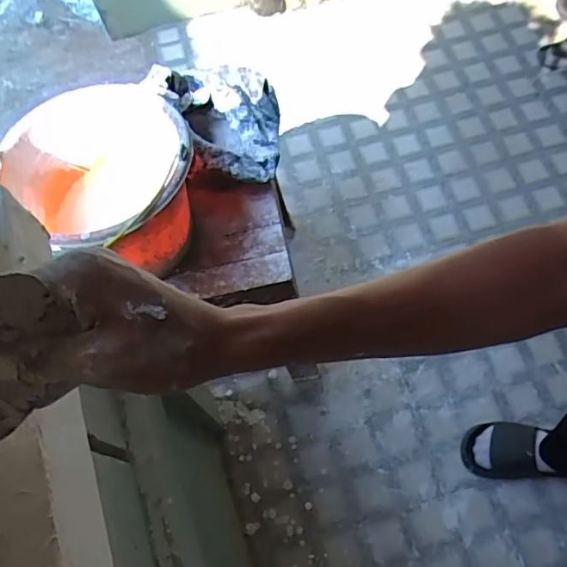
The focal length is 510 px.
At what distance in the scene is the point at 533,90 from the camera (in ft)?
5.024

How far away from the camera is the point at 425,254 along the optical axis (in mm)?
1363

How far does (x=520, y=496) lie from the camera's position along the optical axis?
3.391ft

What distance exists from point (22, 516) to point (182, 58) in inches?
63.56

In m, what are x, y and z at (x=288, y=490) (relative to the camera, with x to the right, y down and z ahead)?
(0.012, 0.462, 1.096)

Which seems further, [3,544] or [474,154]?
[474,154]

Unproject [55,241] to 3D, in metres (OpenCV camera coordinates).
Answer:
(-0.281, -0.050, 0.659)

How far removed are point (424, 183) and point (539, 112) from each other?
40.4 centimetres

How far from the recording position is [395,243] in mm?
1376

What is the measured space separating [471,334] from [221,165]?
60.3 cm

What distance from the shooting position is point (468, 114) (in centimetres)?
152.6

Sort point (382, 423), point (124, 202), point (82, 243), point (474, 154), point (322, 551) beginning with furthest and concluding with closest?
point (474, 154) > point (382, 423) > point (322, 551) > point (124, 202) > point (82, 243)

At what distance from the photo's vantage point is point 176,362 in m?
0.258

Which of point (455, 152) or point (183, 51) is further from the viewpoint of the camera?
point (183, 51)

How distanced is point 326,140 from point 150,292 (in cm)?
135.6

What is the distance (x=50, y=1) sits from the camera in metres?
1.871

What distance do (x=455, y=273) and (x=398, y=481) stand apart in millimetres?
888

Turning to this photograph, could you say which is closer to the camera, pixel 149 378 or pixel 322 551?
pixel 149 378

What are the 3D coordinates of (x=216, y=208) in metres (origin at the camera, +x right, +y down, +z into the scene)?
(-0.115, -0.127, 0.911)

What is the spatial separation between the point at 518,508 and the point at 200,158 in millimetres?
940

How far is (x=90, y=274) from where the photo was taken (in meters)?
0.254

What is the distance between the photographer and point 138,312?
255 mm

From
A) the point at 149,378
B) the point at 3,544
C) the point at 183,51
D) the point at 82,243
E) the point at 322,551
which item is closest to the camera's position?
the point at 149,378
